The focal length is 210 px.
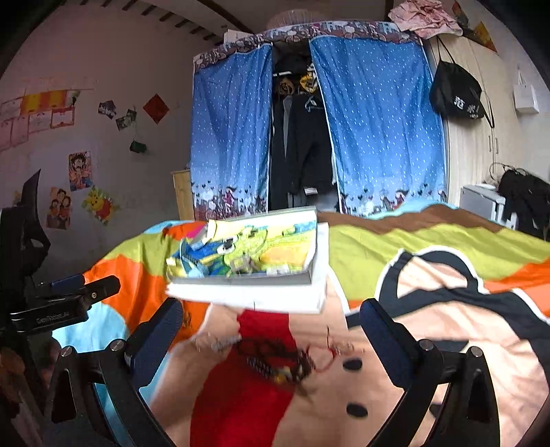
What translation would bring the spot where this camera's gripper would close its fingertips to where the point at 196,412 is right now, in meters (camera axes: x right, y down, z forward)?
(-0.091, 0.172, 0.051)

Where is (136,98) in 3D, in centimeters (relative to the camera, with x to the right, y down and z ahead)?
(-157.7, -165.8, 168.2)

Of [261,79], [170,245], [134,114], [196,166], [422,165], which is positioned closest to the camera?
[170,245]

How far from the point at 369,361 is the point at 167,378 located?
11.54 inches

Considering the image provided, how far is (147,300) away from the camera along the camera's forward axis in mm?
424

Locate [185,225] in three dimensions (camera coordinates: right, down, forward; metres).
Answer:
(-0.370, -0.061, 0.860)

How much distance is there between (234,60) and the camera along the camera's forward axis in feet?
3.28

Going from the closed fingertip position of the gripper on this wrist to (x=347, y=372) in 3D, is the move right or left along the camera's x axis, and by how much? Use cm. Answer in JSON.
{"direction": "right", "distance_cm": 10.0}

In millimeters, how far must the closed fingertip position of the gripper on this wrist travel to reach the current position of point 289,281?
251

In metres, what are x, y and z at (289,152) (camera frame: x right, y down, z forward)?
(0.103, -0.493, 1.131)

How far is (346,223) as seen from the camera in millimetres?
523

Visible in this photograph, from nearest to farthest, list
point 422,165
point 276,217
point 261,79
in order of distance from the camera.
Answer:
point 276,217 < point 422,165 < point 261,79

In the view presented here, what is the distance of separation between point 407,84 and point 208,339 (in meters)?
1.37

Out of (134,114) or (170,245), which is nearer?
(170,245)

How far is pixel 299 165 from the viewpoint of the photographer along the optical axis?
1.15 meters

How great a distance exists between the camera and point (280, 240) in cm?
51.4

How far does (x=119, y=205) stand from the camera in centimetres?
178.6

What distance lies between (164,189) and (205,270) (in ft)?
7.53

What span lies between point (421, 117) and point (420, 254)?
870 millimetres

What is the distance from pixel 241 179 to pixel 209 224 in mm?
725

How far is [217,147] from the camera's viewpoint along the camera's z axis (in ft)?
4.25

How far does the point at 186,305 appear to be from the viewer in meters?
0.42

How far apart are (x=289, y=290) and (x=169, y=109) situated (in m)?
2.89

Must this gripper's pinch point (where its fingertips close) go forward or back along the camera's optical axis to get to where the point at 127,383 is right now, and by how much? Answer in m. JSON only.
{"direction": "back", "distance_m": 0.085}

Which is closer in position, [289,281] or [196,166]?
[289,281]

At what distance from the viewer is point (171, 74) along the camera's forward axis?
6.624 feet

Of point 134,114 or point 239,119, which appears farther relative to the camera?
point 134,114
